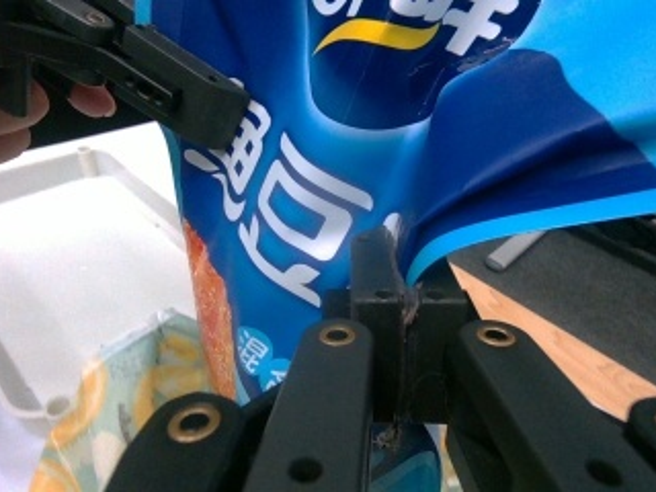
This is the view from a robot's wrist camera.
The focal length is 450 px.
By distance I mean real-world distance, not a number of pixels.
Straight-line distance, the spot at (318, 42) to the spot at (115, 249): 42.4cm.
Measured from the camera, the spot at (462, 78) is 9.1cm away.
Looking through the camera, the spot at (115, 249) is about 46.3cm away.
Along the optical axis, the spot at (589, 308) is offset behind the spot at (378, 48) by 131.5cm.
